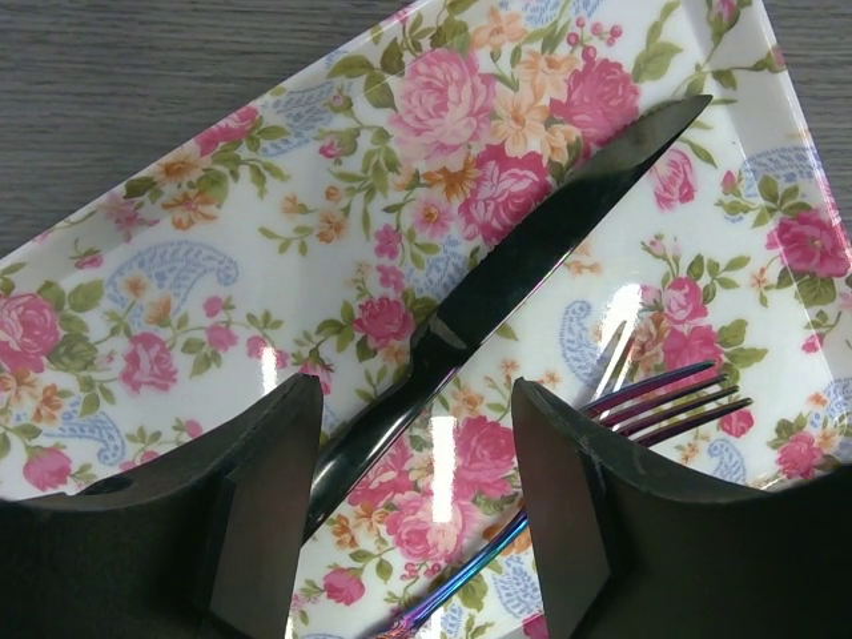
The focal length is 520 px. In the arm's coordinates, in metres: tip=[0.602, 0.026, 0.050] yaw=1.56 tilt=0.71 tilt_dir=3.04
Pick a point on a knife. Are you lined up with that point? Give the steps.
Knife: pixel (554, 229)
Going straight down, the gripper lands at: (411, 369)
Offset right in the image ≈ 0.044 m
Offset up in the image ≈ 0.044 m
Image right, in the arm's axes = (cos(yaw), sin(yaw)) = (cos(1.56), sin(1.56)) = (0.011, 1.000)
Image up, in the arm's axes = (-sin(yaw), cos(yaw)) = (-1.000, 0.011)
Move = offset right * image right + offset up * image up = 0.044 * (0.011, 1.000) + 0.044 * (-1.000, 0.011) = (-0.044, 0.044) m
New position = tip + move = (0.602, 0.026) + (-0.044, 0.044) = (0.558, 0.070) m
Length of the move = sqrt((-0.044)^2 + 0.044^2) = 0.062 m
Lined up (within 0.02 m)? 0.062 >= 0.02, so no
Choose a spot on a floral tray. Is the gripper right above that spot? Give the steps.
Floral tray: pixel (290, 242)
Going straight down, the gripper lands at: (411, 369)
Offset right in the image ≈ -0.036 m
Offset up in the image ≈ 0.041 m
Image right, in the arm's axes = (cos(yaw), sin(yaw)) = (cos(1.56), sin(1.56)) = (0.011, 1.000)
Image up, in the arm's axes = (-sin(yaw), cos(yaw)) = (-1.000, 0.011)
Move = offset right * image right + offset up * image up = -0.036 * (0.011, 1.000) + 0.041 * (-1.000, 0.011) = (-0.041, -0.036) m
New position = tip + move = (0.602, 0.026) + (-0.041, -0.036) = (0.561, -0.010) m
Length of the move = sqrt((-0.041)^2 + (-0.036)^2) = 0.055 m
Lined up (within 0.02 m)? 0.055 >= 0.02, so no
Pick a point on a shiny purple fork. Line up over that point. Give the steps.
Shiny purple fork: pixel (629, 422)
Going straight down, the gripper lands at: (411, 369)
Offset right in the image ≈ 0.076 m
Offset up in the image ≈ -0.022 m
Image right, in the arm's axes = (cos(yaw), sin(yaw)) = (cos(1.56), sin(1.56)) = (0.011, 1.000)
Image up, in the arm's axes = (-sin(yaw), cos(yaw)) = (-1.000, 0.011)
Move = offset right * image right + offset up * image up = 0.076 * (0.011, 1.000) + (-0.022) * (-1.000, 0.011) = (0.023, 0.076) m
New position = tip + move = (0.602, 0.026) + (0.023, 0.076) = (0.625, 0.102) m
Length of the move = sqrt(0.023^2 + 0.076^2) = 0.079 m
Already lined up (within 0.02 m)? 0.079 >= 0.02, so no
